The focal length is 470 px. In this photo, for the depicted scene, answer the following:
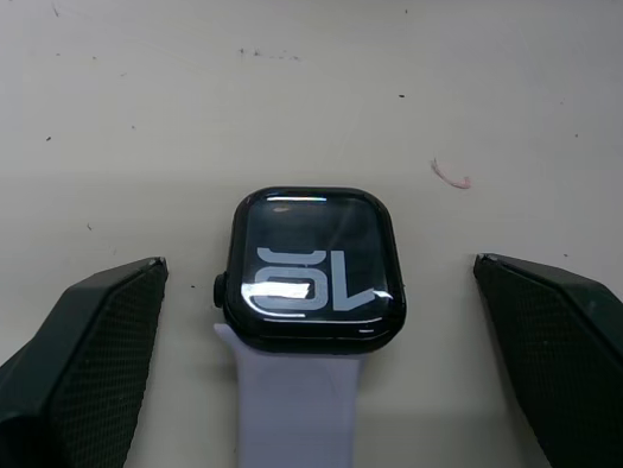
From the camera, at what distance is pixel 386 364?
98mm

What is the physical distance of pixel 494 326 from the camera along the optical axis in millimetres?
100

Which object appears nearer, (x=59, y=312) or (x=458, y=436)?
(x=59, y=312)

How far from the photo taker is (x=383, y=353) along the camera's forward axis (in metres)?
0.099

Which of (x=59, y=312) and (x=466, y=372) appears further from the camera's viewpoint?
(x=466, y=372)

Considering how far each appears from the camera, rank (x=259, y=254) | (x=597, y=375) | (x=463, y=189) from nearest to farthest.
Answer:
(x=597, y=375)
(x=259, y=254)
(x=463, y=189)

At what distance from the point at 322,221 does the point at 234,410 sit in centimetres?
4.1

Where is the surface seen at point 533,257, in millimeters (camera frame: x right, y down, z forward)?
(51, 5, 110)

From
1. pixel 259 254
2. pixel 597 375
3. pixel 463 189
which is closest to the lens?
pixel 597 375

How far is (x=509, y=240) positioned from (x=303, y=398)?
6.3cm

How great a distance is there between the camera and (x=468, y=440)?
91mm

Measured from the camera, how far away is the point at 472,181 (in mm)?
120

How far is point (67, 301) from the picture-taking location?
0.070m

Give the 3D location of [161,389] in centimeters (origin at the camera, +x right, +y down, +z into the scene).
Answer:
(-3.0, 3.1, 9.1)

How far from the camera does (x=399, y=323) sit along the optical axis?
0.083 meters

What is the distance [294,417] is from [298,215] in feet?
0.126

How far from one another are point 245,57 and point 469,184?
0.251 ft

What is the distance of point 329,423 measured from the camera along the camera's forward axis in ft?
0.267

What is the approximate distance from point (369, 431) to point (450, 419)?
1.6 cm

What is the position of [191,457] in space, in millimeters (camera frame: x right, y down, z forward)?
(-23, 42, 87)

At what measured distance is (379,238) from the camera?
0.301 ft

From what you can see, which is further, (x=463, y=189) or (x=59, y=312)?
(x=463, y=189)

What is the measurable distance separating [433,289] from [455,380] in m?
0.020
